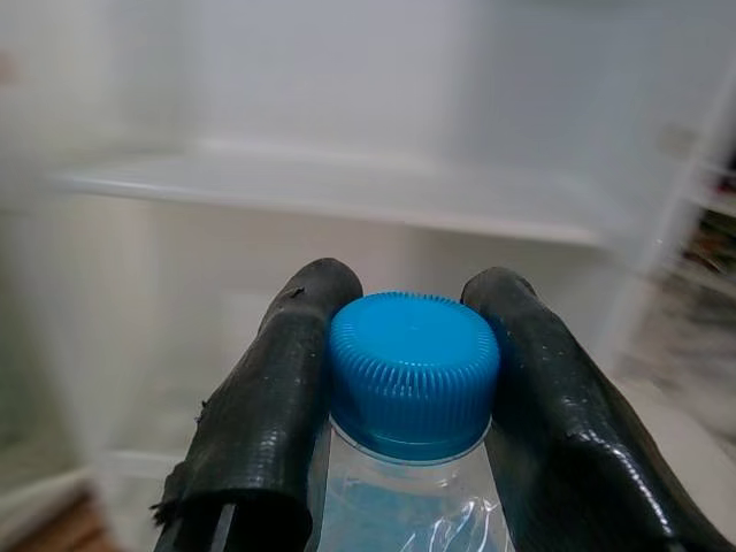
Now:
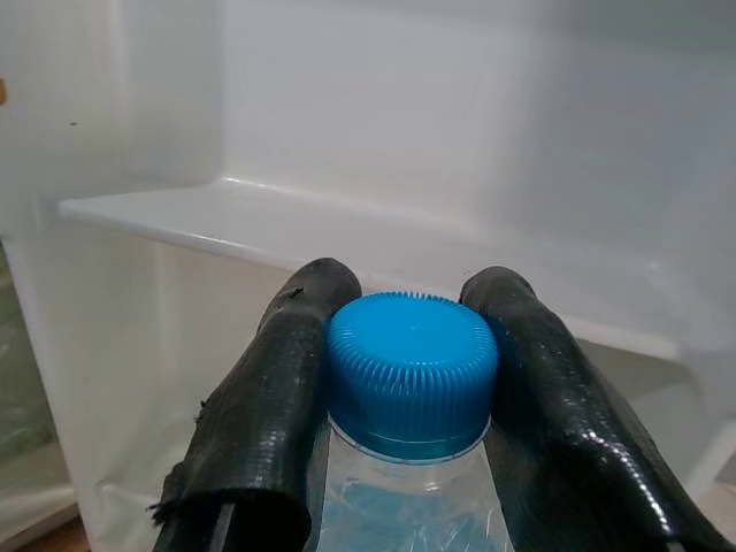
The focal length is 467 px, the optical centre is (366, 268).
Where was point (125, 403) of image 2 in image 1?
[119, 372]
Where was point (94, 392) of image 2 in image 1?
[96, 363]
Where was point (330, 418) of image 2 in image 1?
on the gripper
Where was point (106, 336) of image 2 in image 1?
[105, 309]
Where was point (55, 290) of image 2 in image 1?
[67, 266]
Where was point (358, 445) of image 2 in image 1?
on the gripper
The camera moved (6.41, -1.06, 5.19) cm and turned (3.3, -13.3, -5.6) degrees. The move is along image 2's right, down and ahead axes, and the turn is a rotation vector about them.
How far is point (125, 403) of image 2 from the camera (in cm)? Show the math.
In image 1: (119, 372)
Lens distortion: small
Without the rotation = (119, 372) rotated by (-3.3, 13.3, 5.6) degrees = (233, 372)
Parallax in x = 233 - 125 = 108 px
Pixels from centre = 233 - 366 = -133 px
Depth = (focal length × move right - pixels from centre × move ahead) / parallax = (467 × 6.41 - (-133) × 5.19) / 108 = (2993.47 - (-690.27)) / 108 = 3683.74 / 108 = 34.1 cm
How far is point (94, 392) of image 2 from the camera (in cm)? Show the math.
In image 1: (96, 363)
Lens distortion: small
Without the rotation = (96, 363) rotated by (-3.3, 13.3, 5.6) degrees = (215, 361)
Parallax in x = 215 - 94 = 121 px
Pixels from centre = 215 - 366 = -151 px
Depth = (focal length × move right - pixels from centre × move ahead) / parallax = (467 × 6.41 - (-151) × 5.19) / 121 = (2993.47 - (-783.69)) / 121 = 3777.16 / 121 = 31.2 cm
